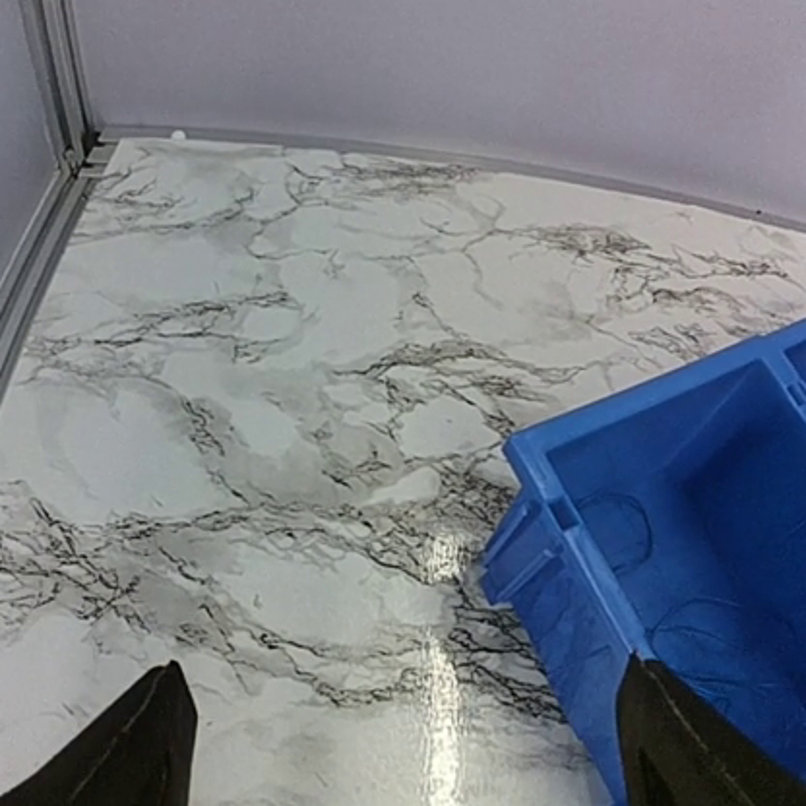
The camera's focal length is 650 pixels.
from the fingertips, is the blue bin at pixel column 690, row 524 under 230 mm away No.
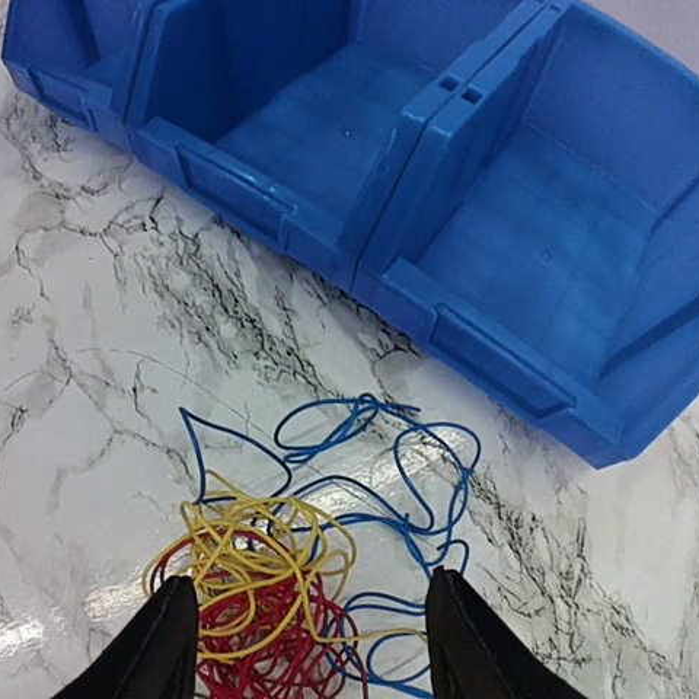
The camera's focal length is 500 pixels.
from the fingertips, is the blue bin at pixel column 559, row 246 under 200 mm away No.
